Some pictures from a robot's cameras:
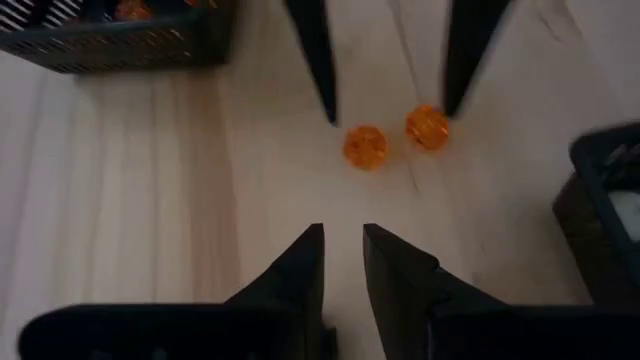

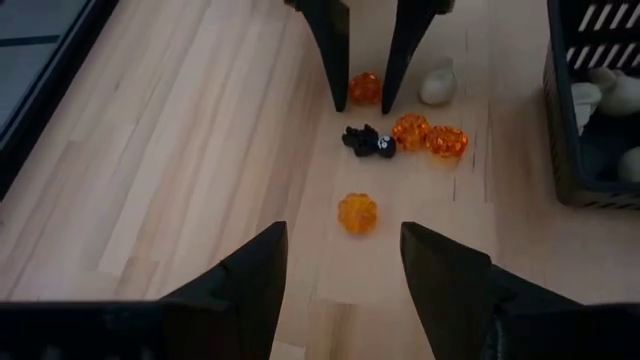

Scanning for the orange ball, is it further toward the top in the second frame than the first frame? No.
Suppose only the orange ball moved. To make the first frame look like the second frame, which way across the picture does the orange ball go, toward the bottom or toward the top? Toward the bottom.
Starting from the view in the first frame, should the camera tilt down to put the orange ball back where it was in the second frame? No.
